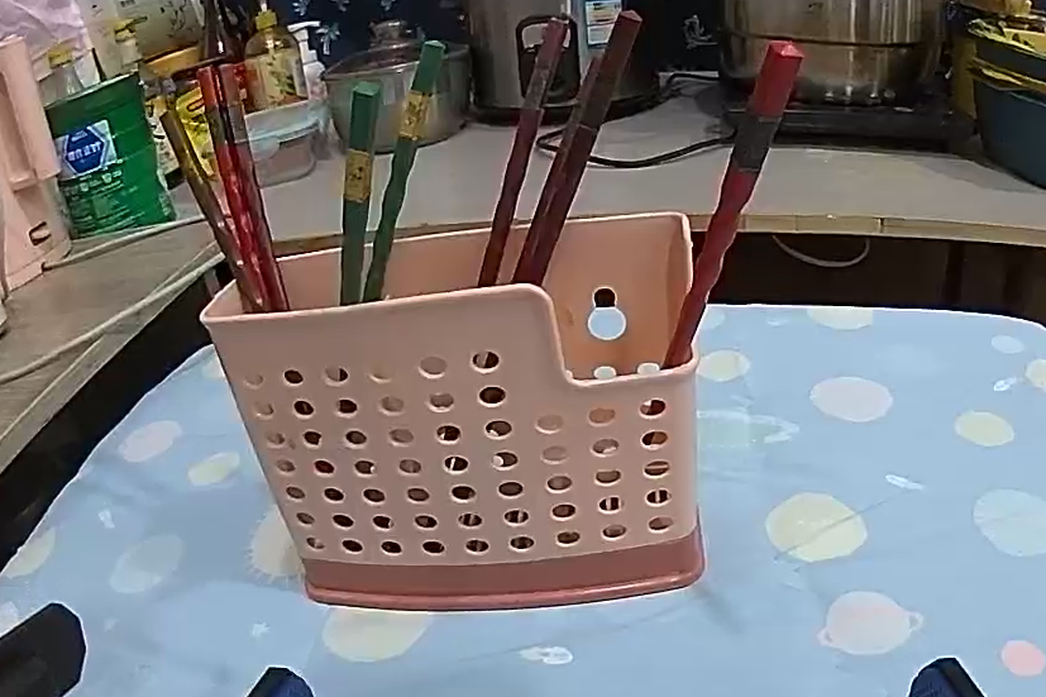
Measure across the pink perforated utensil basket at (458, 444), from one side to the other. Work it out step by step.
Actual span ≈ 16.0 cm
Opposite edges: (442, 233), (478, 608)
Apparent span = √((478 − 442)² + (608 − 233)²) = 377 px
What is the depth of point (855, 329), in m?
0.510
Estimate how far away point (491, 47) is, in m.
0.838
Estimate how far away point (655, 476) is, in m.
0.307
